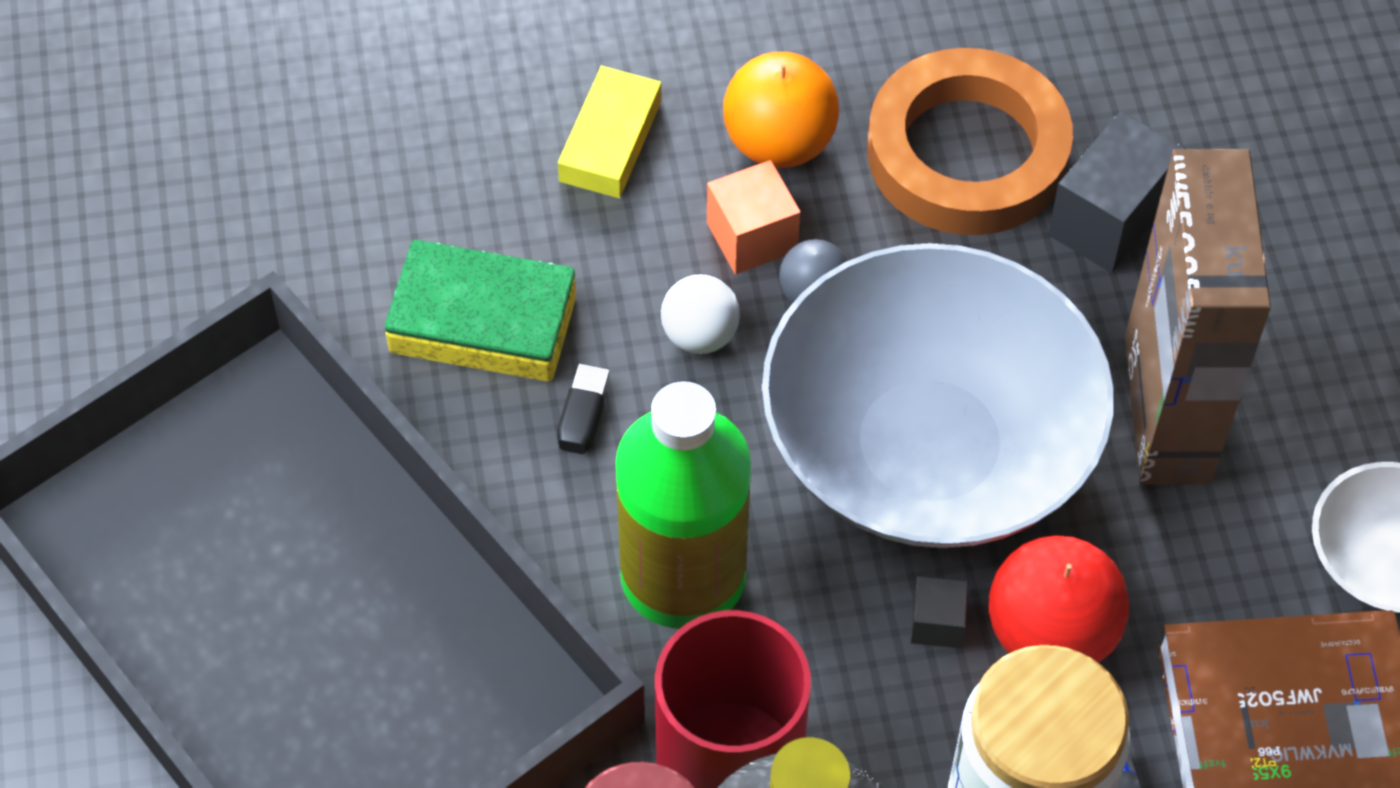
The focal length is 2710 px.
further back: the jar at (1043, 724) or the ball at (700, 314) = The ball.
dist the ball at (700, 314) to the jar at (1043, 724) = 0.35 m.
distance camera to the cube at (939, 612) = 1.38 m.
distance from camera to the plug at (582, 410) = 1.45 m.
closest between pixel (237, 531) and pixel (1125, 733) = Pixel (1125, 733).
